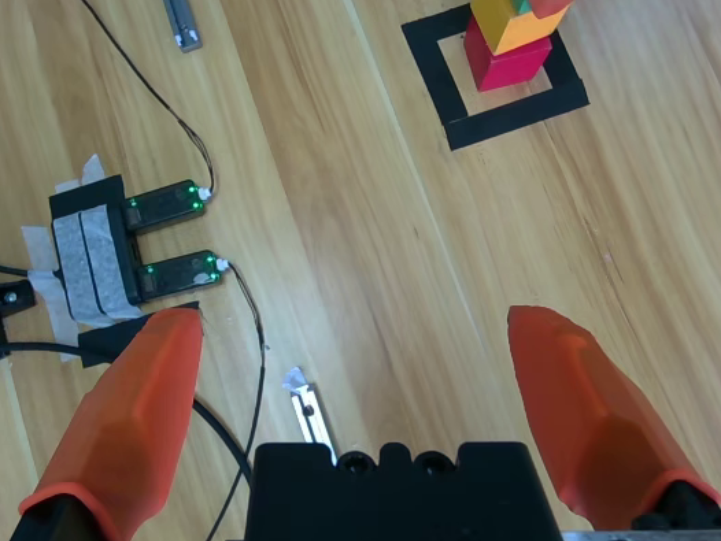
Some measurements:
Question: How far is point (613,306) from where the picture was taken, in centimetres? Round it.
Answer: 36 cm

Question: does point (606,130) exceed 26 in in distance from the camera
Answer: no

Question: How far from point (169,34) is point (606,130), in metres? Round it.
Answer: 0.32 m

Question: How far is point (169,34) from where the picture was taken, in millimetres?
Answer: 399 mm

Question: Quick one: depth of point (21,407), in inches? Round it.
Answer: 14 in

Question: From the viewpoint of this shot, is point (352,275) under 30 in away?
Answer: yes

